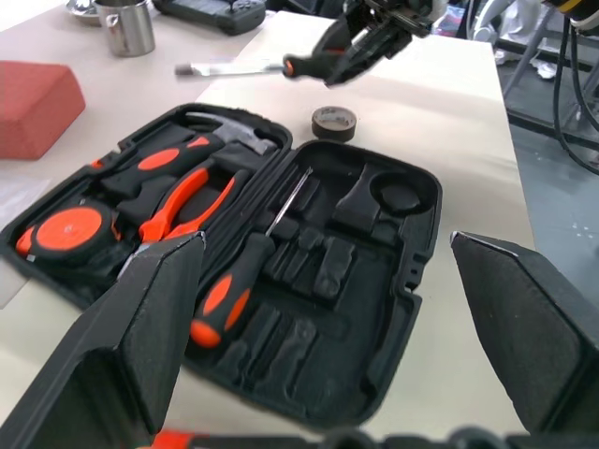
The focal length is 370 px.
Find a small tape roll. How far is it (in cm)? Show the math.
Location: (333, 122)
Opposite edges: (311, 119), (355, 127)
Size in the image = sqrt((355 - 311)**2 + (127 - 119)**2) = 45 px
Physical size ~ 4.9 cm
Distance from the camera = focal length * physical size / size in the image = 370 * 4.9 / 45 = 40.3 cm
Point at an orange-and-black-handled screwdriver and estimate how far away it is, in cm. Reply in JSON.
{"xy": [223, 304], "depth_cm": 23.5}
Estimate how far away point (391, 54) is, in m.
0.328
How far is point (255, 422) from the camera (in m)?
0.214
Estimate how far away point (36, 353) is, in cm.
23.4
